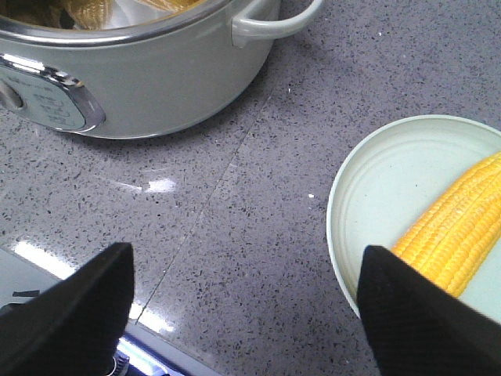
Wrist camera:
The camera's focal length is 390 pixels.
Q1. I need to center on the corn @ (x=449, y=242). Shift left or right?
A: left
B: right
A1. B

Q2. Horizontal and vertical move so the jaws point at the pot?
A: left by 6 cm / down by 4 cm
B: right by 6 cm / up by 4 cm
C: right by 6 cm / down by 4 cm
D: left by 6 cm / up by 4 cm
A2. D

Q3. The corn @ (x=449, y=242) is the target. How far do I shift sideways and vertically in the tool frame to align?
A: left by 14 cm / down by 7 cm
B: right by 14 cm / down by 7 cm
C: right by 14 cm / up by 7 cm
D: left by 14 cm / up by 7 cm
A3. B

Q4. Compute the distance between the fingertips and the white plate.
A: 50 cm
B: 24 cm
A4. B

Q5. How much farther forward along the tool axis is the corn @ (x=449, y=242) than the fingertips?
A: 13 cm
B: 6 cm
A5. A

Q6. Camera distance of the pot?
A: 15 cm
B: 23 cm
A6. B

